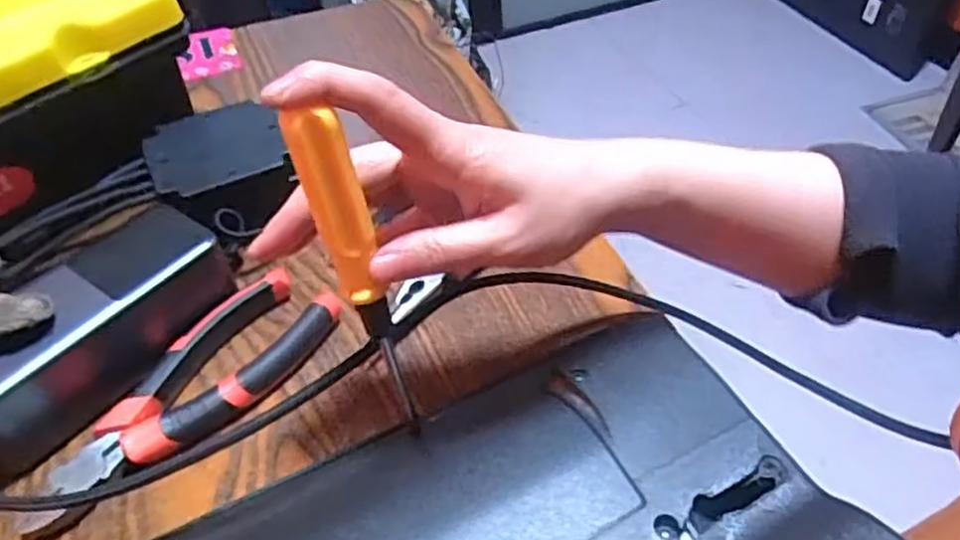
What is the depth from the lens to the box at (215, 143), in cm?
44.0
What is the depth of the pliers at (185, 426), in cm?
35.5
